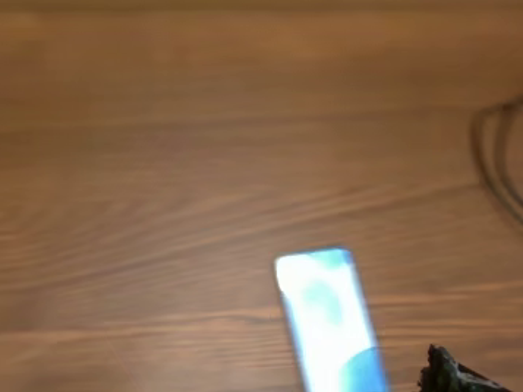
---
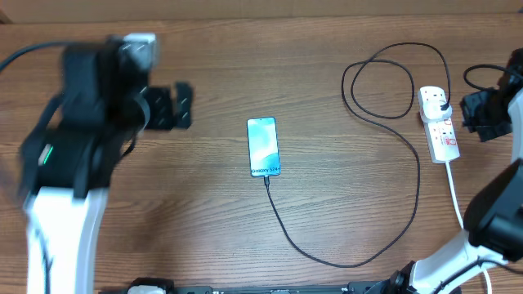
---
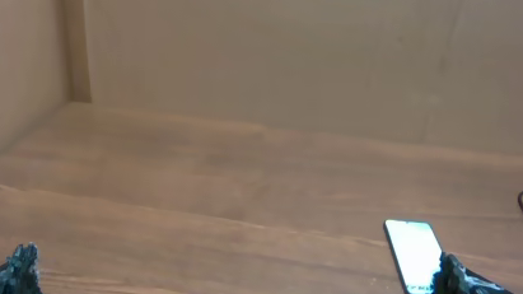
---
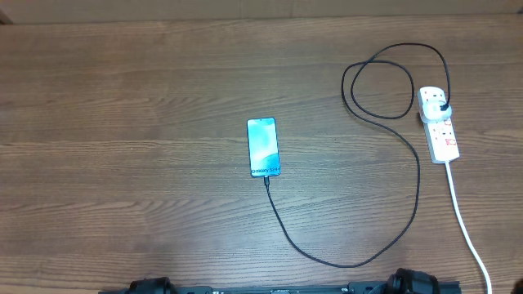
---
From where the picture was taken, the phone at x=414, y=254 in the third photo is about 64 cm away.
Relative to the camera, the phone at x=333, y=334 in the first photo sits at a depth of 46 cm.
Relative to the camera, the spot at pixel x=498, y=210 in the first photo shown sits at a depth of 57 cm.
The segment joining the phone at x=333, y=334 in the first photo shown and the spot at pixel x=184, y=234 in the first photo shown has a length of 17 cm.
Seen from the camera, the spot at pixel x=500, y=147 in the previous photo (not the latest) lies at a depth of 97 cm.
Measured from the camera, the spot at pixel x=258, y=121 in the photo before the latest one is 101 cm away.
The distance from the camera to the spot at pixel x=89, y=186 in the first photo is 47 cm.
